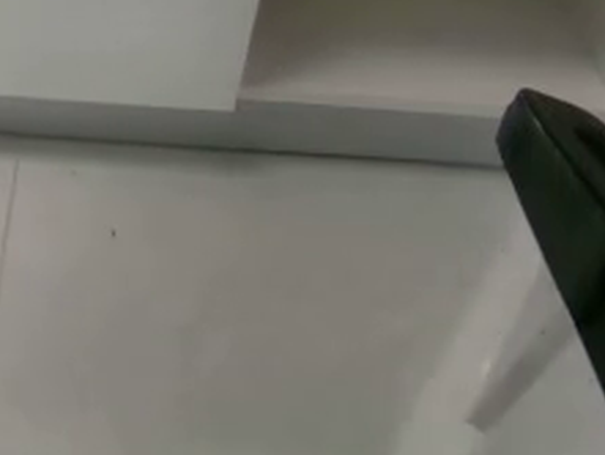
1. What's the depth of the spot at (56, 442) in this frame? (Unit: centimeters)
It's about 71.0 cm away.
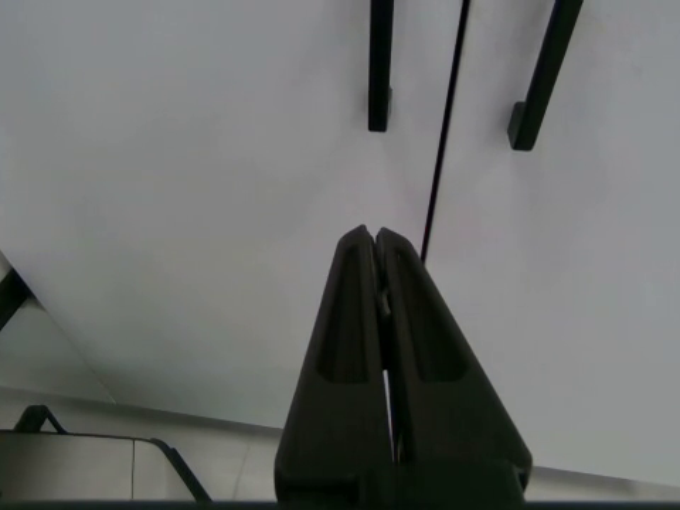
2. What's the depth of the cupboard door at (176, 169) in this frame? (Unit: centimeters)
It's about 29.0 cm away.
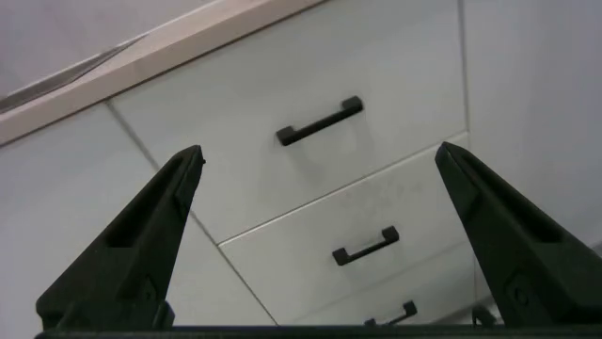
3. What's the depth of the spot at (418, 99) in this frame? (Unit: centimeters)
It's about 34.1 cm away.
